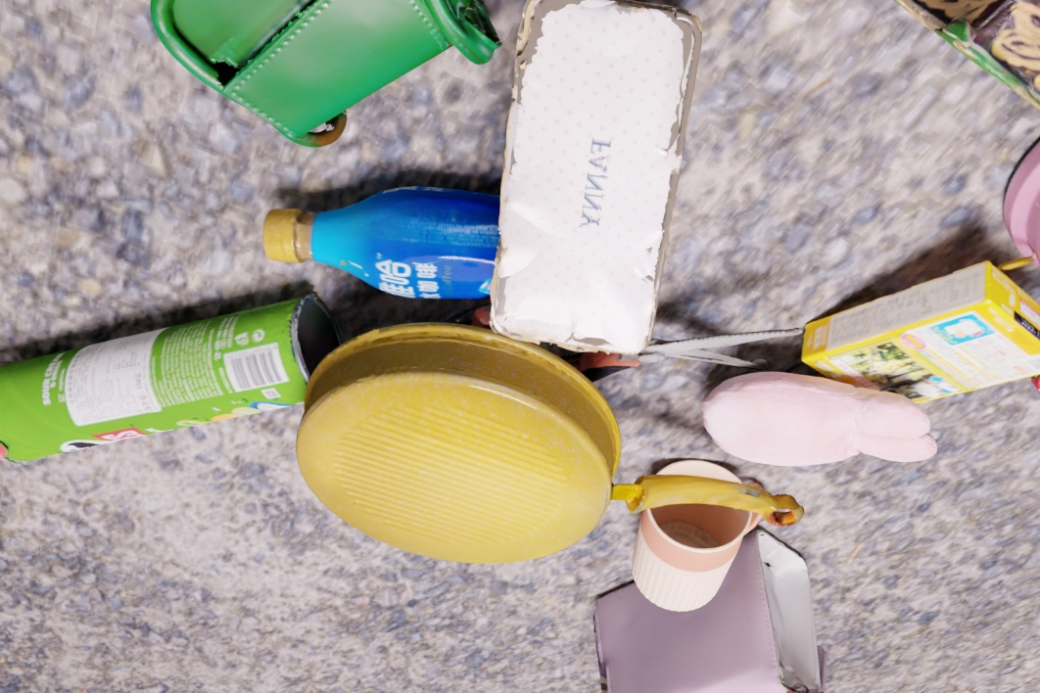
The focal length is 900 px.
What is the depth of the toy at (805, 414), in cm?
62.4
